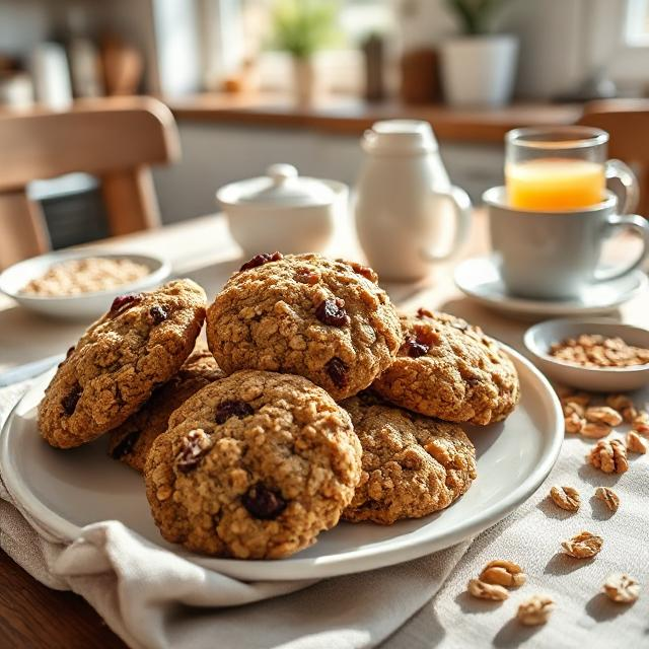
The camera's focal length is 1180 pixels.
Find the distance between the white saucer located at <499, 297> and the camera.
roughly 909 millimetres
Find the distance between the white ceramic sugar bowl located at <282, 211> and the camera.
roughly 967 millimetres
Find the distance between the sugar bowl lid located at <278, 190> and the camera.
roughly 988 millimetres
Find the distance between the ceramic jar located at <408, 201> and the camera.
roughly 959 millimetres
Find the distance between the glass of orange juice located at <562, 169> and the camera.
roughly 914 millimetres
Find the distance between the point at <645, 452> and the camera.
roughly 729 millimetres
